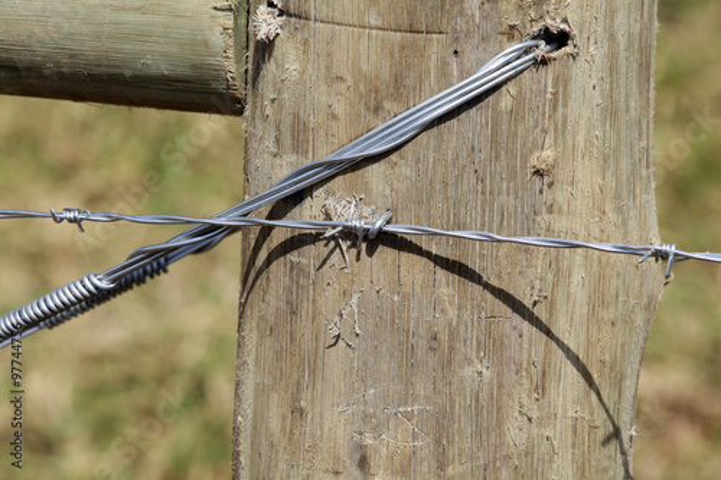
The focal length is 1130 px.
The drilled hole in post is how far from the camera (inches)? Answer: That's 18.4 inches.
Determine the distance from point (433, 335) to the drilled hole in post at (557, 38). (Unit: inches) Answer: About 5.3 inches.
Let me know the depth of point (397, 267). (Unit: inches) Answer: Maybe 18.8 inches.
From this vantage point, how far off is point (315, 136) (inches)? Answer: Around 19.0 inches.
What distance is point (284, 280) from the camera at (inches)? Answer: I'd say 19.4 inches.
What's the z-distance of point (433, 335) from the camera (inches)? Answer: About 18.8 inches from the camera.
